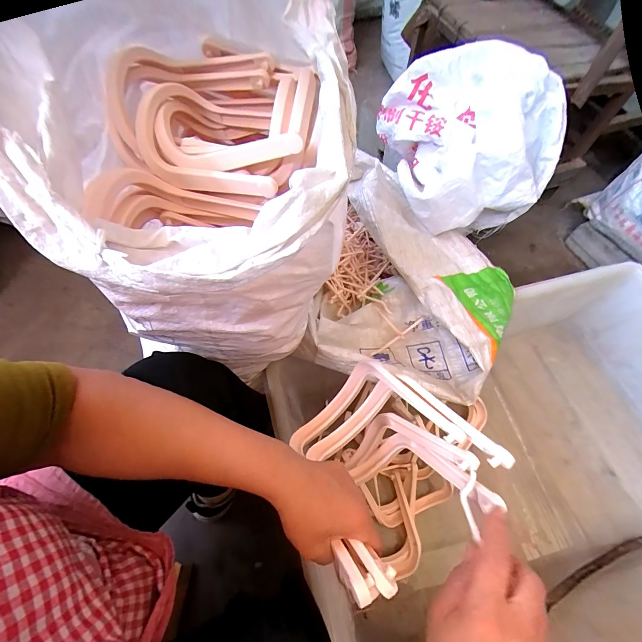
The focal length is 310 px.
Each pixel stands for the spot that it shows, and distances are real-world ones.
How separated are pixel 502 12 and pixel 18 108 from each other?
105.9 cm

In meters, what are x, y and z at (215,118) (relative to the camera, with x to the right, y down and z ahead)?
(-0.162, -0.310, 0.474)

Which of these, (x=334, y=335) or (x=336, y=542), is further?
(x=334, y=335)

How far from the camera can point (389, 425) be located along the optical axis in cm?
45.3

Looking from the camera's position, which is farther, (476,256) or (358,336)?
(476,256)

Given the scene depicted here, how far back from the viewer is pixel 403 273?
1.907 feet

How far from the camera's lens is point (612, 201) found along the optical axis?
81.4 cm

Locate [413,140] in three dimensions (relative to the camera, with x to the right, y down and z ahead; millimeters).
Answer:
(217, -426, 729)

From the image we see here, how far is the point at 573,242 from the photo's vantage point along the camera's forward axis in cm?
94.8

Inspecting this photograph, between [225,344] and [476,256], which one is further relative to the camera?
[476,256]

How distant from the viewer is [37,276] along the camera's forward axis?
0.981 meters

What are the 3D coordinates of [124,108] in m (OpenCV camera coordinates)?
(-0.272, -0.294, 0.428)

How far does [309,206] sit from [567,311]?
877 mm

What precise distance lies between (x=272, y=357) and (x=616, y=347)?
0.851 metres

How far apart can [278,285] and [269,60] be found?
33.4cm

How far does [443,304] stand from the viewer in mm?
537

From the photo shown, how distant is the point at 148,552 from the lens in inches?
13.30

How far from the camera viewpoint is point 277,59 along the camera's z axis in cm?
41.4

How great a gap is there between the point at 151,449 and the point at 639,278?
3.175ft

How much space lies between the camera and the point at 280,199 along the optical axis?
212 millimetres

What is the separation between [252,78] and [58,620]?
1.847ft

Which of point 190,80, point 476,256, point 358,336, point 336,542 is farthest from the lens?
point 476,256

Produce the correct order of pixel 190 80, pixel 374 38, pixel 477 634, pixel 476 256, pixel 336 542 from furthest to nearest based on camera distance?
pixel 374 38, pixel 476 256, pixel 190 80, pixel 336 542, pixel 477 634
